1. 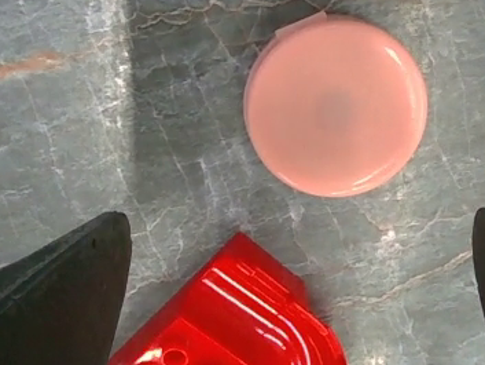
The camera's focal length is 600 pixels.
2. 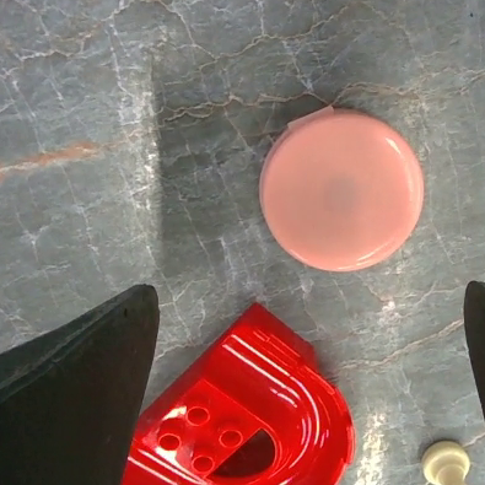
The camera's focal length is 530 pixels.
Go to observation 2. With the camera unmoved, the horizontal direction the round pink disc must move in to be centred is left.
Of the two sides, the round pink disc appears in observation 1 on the right.
